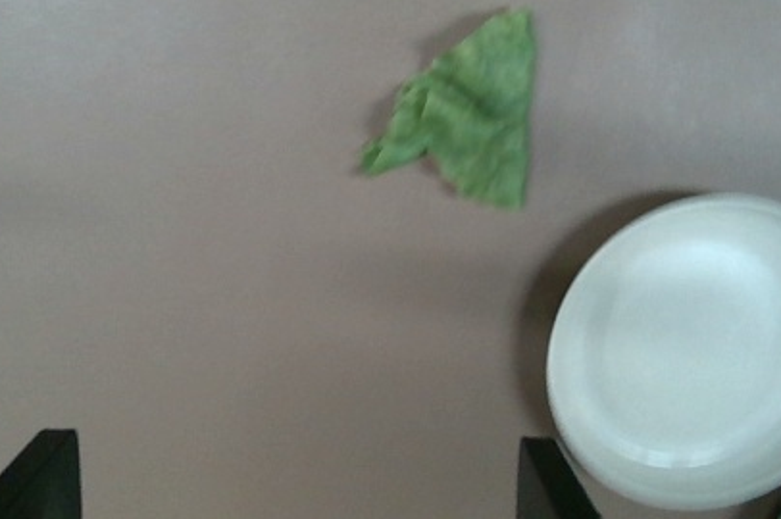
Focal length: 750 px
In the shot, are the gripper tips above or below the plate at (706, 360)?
below
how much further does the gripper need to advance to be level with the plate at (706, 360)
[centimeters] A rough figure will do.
30
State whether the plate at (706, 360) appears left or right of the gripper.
right
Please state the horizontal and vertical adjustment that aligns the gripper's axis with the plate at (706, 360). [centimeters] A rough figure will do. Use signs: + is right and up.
(24, -7)
